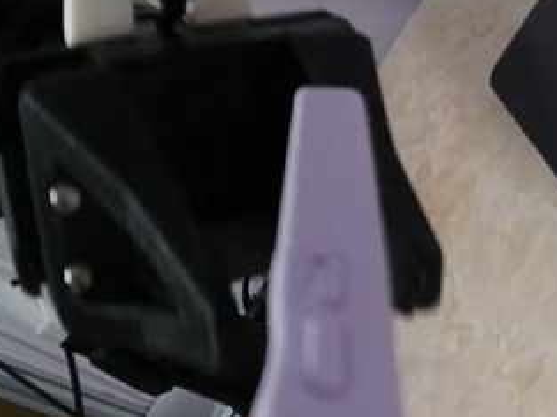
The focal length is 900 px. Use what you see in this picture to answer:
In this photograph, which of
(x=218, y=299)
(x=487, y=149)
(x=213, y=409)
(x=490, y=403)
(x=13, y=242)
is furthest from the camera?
(x=213, y=409)

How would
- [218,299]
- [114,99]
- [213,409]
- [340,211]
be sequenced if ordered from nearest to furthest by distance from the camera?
[340,211] < [218,299] < [114,99] < [213,409]

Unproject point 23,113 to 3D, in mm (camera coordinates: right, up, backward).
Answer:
(-57, 22, -200)

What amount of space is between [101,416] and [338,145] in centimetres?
82.2

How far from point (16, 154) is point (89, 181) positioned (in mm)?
44

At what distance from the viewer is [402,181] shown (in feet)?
0.629

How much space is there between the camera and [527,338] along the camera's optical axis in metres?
0.379

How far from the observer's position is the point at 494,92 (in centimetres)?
51.0

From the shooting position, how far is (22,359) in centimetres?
84.1

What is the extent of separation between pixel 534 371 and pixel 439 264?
20.7 centimetres

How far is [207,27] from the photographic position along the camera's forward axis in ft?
0.761

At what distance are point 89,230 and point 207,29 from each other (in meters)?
0.061

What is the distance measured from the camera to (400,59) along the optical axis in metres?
0.675

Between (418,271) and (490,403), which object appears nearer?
(418,271)

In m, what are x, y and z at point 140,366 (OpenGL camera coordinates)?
(-0.086, -0.098, -0.553)

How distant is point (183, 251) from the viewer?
169 millimetres

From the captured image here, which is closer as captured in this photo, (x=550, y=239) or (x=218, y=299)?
(x=218, y=299)

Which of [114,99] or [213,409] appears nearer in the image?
[114,99]

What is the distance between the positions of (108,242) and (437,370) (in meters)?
0.265

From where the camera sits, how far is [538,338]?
37.2 cm

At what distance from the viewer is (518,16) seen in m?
0.519

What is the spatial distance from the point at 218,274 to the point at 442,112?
0.419 m

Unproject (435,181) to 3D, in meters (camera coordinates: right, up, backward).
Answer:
(0.093, 0.017, -0.532)
